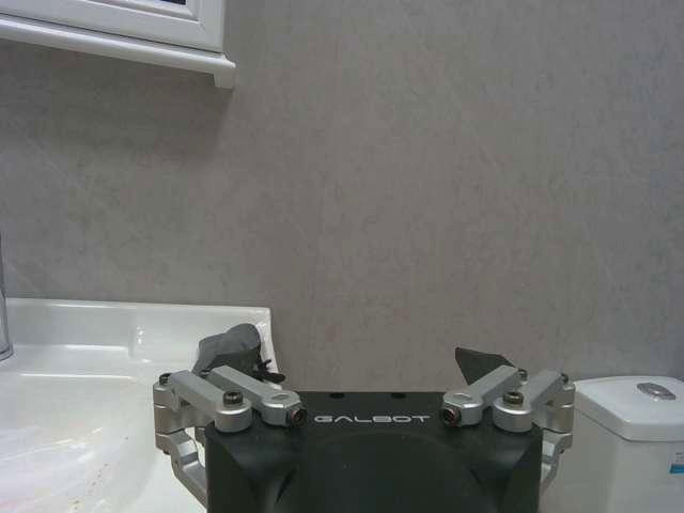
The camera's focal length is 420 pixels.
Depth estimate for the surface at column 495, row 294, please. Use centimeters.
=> 86.7 centimetres
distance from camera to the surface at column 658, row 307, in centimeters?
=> 96.6 centimetres
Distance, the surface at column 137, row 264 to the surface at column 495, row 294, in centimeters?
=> 68.9 centimetres
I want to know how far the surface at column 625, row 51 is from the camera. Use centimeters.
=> 81.0 centimetres
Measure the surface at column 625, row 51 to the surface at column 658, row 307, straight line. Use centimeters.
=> 57.6 centimetres
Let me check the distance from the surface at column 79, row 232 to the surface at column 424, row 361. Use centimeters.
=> 67.7 centimetres
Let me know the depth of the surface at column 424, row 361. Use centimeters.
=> 86.6 centimetres
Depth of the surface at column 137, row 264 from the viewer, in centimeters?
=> 68.9 centimetres
